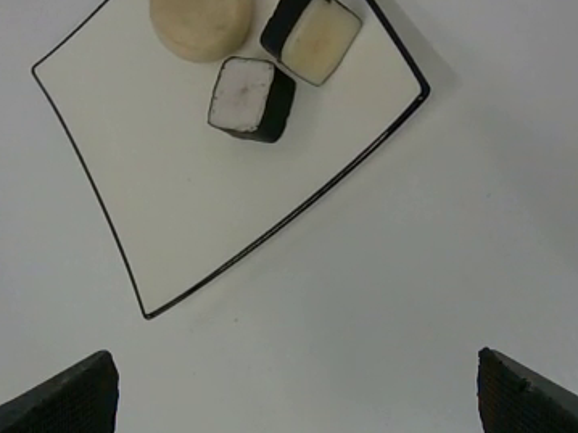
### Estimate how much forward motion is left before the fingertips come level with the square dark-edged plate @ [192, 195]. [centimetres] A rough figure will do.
22 cm.

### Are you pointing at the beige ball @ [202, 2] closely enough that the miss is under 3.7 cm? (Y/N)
N.

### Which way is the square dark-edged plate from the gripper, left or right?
Left.

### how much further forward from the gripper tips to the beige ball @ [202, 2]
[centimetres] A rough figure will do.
27 cm.

